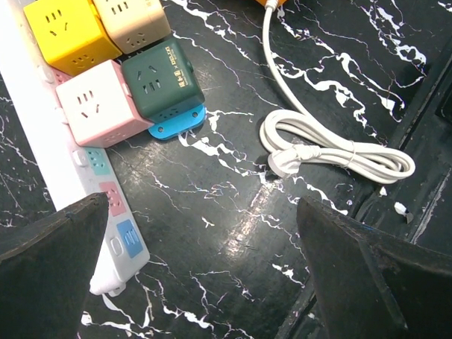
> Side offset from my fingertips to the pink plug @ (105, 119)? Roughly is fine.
Left by 86 mm
